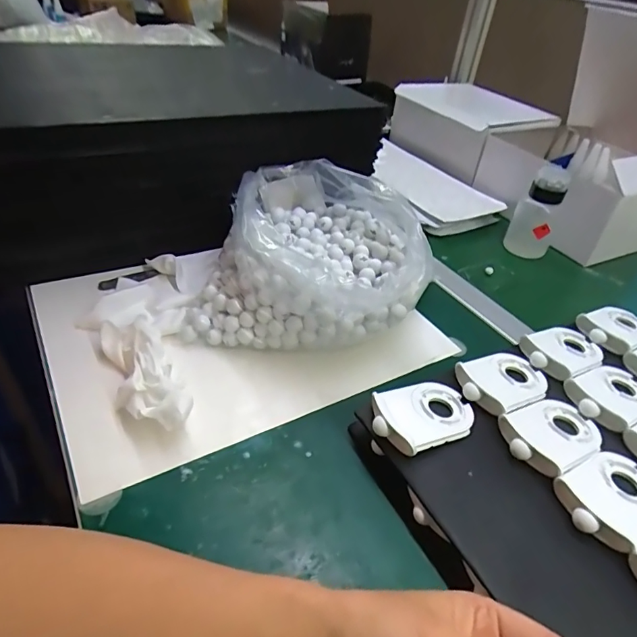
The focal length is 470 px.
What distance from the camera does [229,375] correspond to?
423 mm

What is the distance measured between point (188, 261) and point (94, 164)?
0.146 m

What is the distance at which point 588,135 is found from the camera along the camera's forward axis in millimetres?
825

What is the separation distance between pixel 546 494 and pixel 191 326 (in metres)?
0.332

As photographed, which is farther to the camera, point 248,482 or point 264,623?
point 248,482

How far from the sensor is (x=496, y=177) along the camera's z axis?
0.834m

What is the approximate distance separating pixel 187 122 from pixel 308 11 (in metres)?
1.016

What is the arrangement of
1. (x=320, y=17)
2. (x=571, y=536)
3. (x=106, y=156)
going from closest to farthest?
(x=571, y=536) < (x=106, y=156) < (x=320, y=17)

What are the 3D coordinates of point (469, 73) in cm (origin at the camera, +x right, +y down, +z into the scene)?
(35.8, -57.8, 110.5)

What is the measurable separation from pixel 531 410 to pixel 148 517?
31.2cm

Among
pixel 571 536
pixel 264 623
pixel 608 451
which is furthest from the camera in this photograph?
pixel 608 451

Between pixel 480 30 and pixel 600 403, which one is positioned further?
pixel 480 30

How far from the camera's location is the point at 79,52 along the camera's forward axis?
61.6cm

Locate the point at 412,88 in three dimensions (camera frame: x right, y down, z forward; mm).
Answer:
(191, -466, 946)

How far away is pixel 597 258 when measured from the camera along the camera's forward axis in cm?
68.0

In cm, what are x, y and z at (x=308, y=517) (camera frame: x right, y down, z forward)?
(-0.7, 14.3, 33.6)

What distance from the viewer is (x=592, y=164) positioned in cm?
80.7

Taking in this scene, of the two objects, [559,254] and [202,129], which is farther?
[559,254]

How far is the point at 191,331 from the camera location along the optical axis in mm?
455

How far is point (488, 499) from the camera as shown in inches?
13.18

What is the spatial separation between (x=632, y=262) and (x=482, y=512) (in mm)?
617

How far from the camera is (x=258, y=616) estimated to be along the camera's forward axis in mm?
226

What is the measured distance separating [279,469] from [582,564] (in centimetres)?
21.7
